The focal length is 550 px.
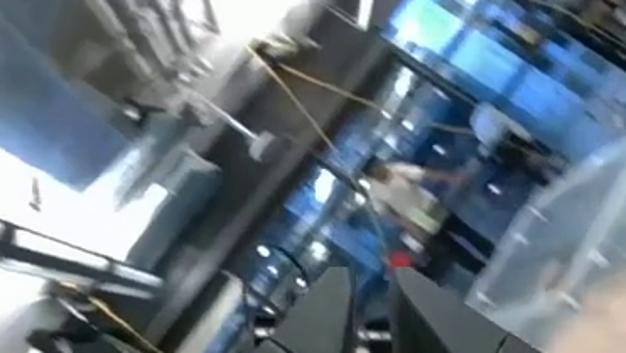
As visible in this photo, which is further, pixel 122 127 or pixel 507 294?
pixel 122 127

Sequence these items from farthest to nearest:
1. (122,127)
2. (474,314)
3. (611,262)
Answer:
(122,127), (611,262), (474,314)

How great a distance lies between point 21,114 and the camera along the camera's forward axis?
2646 millimetres

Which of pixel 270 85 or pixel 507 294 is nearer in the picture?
pixel 507 294

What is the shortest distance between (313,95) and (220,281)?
5.490ft

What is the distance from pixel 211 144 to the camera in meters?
4.593

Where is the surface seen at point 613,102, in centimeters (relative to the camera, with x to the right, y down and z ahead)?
(218.0, -53.6, 395.1)

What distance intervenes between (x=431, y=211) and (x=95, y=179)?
7.849 feet

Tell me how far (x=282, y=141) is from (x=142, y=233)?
51.64 inches

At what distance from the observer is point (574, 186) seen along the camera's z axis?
572 millimetres

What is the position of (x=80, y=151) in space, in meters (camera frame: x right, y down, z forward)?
(-1.314, -0.139, 3.141)

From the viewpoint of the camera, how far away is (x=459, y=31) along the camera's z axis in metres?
4.285

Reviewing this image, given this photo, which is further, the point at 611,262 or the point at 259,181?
the point at 259,181

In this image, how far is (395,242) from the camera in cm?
425.0

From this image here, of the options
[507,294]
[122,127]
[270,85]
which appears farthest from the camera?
[270,85]

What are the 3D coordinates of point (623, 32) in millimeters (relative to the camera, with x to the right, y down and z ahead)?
(2108, -970, 3710)

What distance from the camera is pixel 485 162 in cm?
417.1

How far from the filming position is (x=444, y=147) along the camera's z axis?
4.266 meters

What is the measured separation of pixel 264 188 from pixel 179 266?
0.929m

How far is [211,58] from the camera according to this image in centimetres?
392.1

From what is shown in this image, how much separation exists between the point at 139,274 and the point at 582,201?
3939 mm

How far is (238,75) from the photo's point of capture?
14.143ft

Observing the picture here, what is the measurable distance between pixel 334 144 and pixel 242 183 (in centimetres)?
81.8
